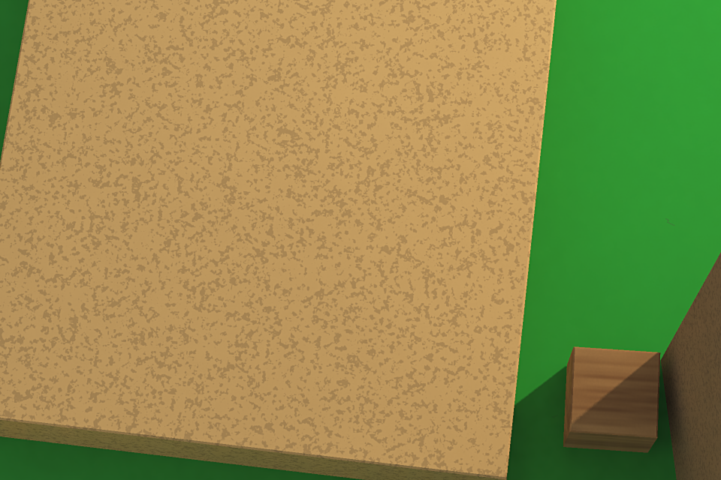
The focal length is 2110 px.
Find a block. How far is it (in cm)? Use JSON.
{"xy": [611, 400], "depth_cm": 85.5}
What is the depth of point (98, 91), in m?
0.89
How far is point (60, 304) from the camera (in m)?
0.86
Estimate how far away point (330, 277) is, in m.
0.86
